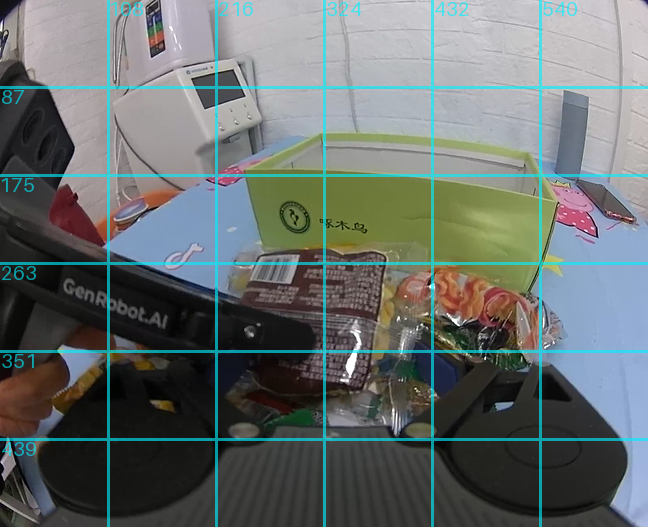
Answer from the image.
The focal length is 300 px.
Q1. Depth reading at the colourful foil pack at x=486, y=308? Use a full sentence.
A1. From the viewpoint of this photo, the colourful foil pack at x=486, y=308 is 14.9 cm away.

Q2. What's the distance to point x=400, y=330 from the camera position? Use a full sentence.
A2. The image puts point x=400, y=330 at a depth of 14.0 cm.

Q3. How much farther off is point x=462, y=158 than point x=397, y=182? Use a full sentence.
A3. Compared with point x=397, y=182, point x=462, y=158 is farther from the lens by 10.5 cm.

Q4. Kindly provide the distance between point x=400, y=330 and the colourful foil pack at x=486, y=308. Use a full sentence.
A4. Going straight from point x=400, y=330 to the colourful foil pack at x=486, y=308 covers 5.2 cm.

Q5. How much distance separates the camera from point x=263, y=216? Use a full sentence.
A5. Along the camera's viewing axis, point x=263, y=216 is 31.2 cm out.

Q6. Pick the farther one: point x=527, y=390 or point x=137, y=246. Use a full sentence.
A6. Looking at point x=527, y=390 and point x=137, y=246, the one further back is point x=137, y=246.

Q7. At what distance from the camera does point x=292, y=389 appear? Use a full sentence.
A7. The estimated depth of point x=292, y=389 from the camera is 12.4 cm.

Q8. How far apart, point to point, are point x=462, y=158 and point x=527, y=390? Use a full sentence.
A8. The distance separating point x=462, y=158 and point x=527, y=390 is roughly 33.3 cm.

